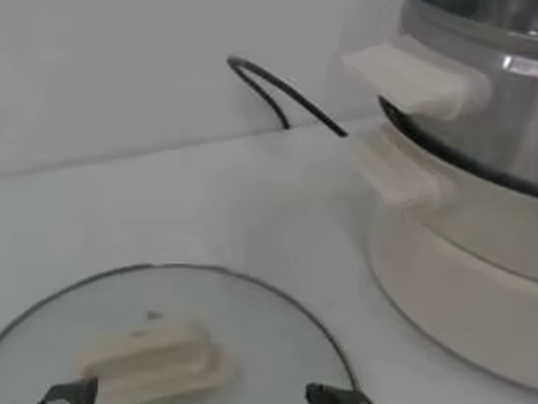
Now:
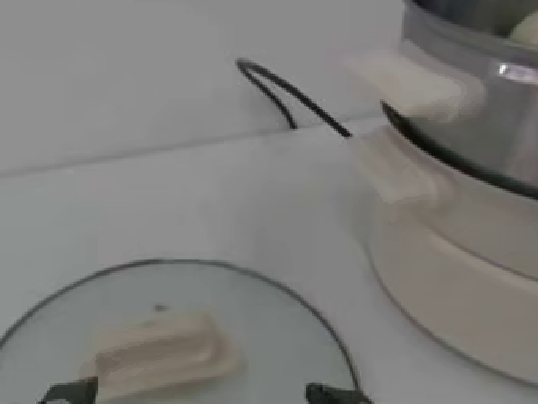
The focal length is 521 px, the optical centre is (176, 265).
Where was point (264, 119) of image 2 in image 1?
[257, 118]
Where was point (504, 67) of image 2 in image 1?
[508, 59]
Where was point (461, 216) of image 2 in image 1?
[464, 217]
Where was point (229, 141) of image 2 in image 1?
[222, 142]
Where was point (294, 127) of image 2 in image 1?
[287, 126]
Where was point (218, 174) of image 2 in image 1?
[211, 176]
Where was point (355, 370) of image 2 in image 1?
[355, 377]
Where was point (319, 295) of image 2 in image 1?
[316, 300]
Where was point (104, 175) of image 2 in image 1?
[95, 178]
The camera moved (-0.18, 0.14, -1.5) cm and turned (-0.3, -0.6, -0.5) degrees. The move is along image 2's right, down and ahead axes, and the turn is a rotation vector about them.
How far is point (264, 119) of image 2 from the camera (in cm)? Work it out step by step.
Match in image 1: (257, 118)
Lens distortion: small
Corrected for the turn = (257, 118) rotated by (0.3, 0.6, 0.5) degrees = (264, 116)
Shift in y = 116 − 119 = -3 px, too small to triangulate
Depth by eye ≈ 66.1 cm
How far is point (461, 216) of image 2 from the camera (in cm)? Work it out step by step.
Match in image 1: (464, 217)
Lens distortion: small
Corrected for the turn = (464, 217) rotated by (0.3, 0.6, 0.5) degrees = (472, 217)
Shift in x = 472 − 461 = 11 px
Pixels from centre = 472 − 176 = 296 px
Depth = (focal length × move right − pixels from centre × move ahead) ÷ shift = (521 × (-0.18) − 296 × (-1.5)) ÷ 11 = (-93.78 − (-444)) ÷ 11 = 350.22 ÷ 11 = 31.8 cm
